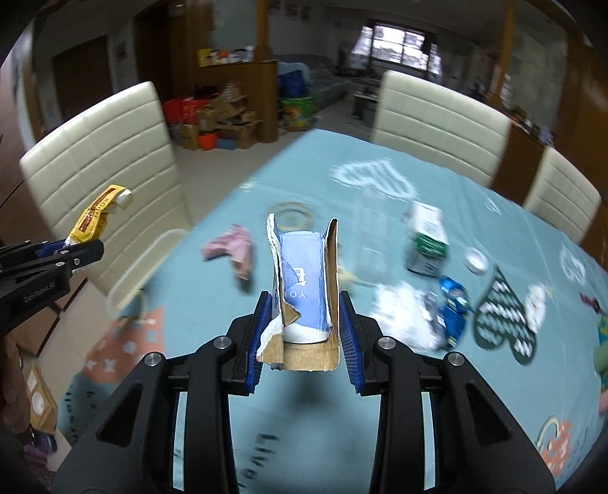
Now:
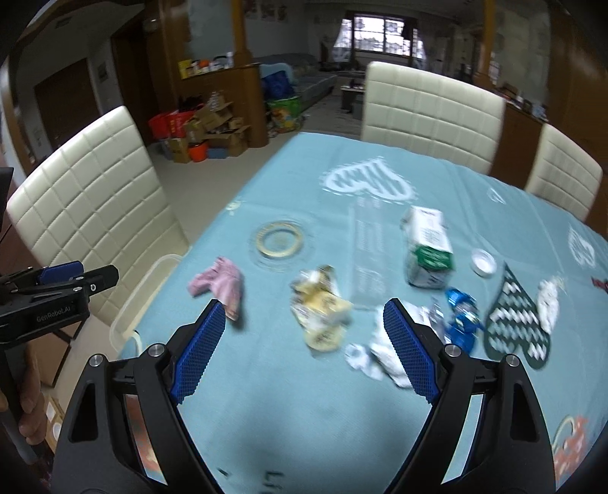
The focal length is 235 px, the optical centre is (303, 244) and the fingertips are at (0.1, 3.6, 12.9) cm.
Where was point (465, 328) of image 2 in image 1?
[458, 309]
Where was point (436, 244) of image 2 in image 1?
[433, 235]
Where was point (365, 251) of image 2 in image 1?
[369, 234]
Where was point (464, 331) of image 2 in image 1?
[457, 311]
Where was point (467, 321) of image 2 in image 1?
[460, 304]
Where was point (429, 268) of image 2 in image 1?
[426, 254]
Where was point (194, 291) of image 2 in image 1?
[207, 254]
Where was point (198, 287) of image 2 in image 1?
[211, 251]
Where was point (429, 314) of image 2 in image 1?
[424, 296]
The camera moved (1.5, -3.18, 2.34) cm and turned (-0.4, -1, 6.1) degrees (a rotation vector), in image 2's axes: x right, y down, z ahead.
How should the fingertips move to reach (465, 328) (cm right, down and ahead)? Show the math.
Match in image 1: (458, 309)
Lens distortion: too large to triangulate
Estimated depth ≈ 17.1 cm
Right of the camera ≈ 15.2 cm
Down from the camera ≈ 7.9 cm
Offset = (right, down, depth) − fingertips = (15.2, 7.9, 17.1) − (0.1, 3.6, 12.9) = (15.1, 4.3, 4.2) cm
Between the fingers? no
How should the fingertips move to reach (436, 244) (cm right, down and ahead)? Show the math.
Match in image 1: (433, 235)
Lens distortion: too large to triangulate
Estimated depth ≈ 23.7 cm
Right of the camera ≈ 15.1 cm
Down from the camera ≈ 0.1 cm
Offset = (right, down, depth) − fingertips = (15.1, 0.1, 23.7) − (0.1, 3.6, 12.9) = (15.0, -3.5, 10.8) cm
Between the fingers? no
